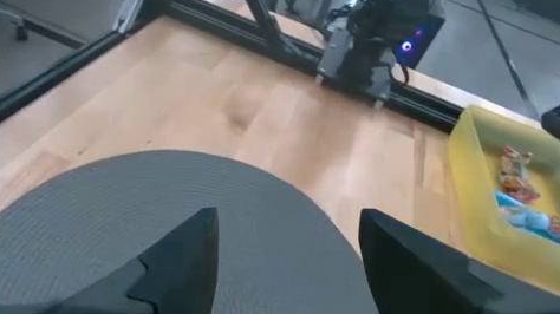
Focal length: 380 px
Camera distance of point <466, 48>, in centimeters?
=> 356 centimeters
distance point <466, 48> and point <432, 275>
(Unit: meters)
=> 3.98 meters
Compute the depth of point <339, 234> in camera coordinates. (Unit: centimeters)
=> 42 centimeters
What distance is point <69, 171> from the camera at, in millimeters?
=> 369 millimeters
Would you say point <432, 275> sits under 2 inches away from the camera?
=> no
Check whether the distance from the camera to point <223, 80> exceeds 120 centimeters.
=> no
